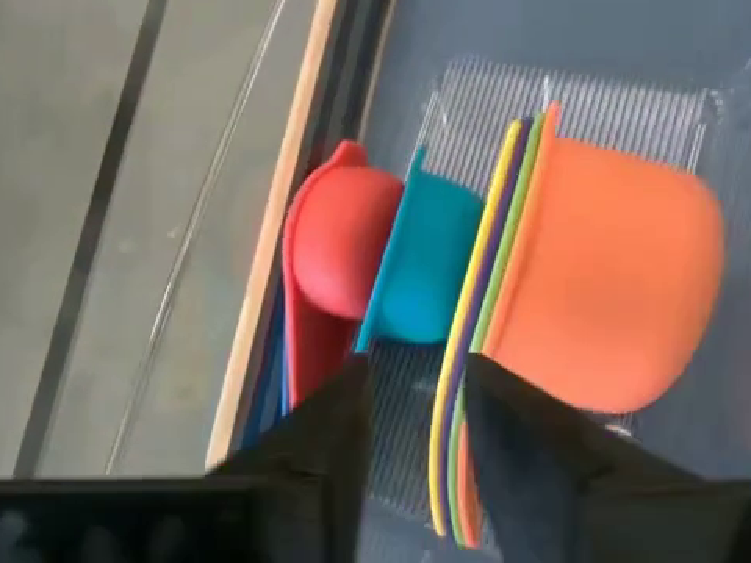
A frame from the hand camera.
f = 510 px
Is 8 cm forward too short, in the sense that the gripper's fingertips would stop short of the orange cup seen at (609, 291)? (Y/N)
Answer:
N.
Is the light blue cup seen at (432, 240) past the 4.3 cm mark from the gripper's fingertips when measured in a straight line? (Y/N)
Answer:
Y.
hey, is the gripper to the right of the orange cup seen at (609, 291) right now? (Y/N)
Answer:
N.
